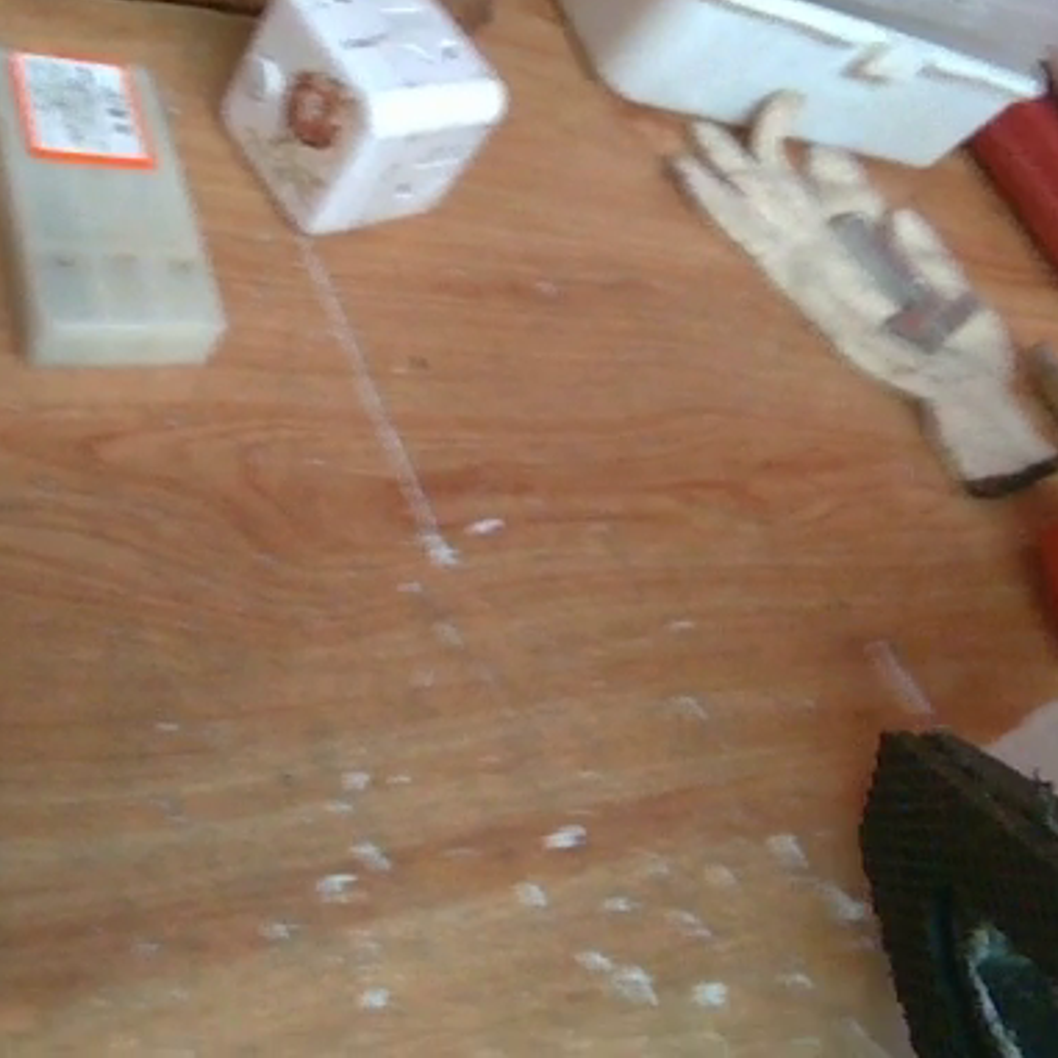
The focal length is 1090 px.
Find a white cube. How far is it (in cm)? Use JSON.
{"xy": [359, 106], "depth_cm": 29.9}
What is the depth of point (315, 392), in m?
0.303
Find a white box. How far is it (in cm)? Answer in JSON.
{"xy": [681, 37], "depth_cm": 45.3}
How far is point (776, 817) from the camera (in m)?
0.295
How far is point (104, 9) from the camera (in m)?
0.352
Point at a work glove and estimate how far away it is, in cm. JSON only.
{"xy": [865, 267], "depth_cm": 49.5}
